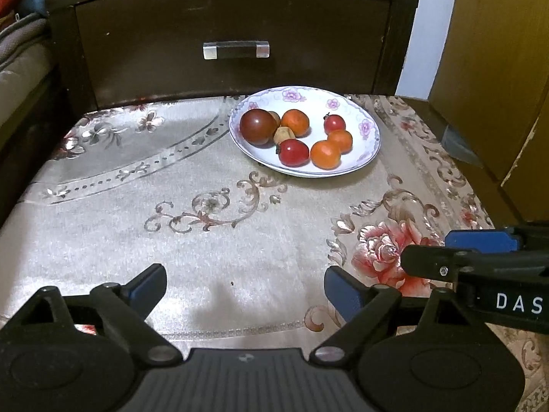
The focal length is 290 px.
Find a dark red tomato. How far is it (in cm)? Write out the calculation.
Location: (258, 126)
Endpoints: (240, 118), (273, 134)
Size in the image = sqrt((273 - 240)^2 + (134 - 118)^2) = 37 px
Actual size ≈ 4.0 cm
Depth = focal length * actual size / size in the image = 290 * 4.0 / 37 = 31.4 cm
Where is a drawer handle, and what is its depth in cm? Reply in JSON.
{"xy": [236, 49], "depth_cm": 34.0}
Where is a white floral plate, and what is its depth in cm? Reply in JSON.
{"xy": [363, 160], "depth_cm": 28.2}
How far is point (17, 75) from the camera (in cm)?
25.5
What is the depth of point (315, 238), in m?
0.258
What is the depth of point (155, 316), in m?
0.208
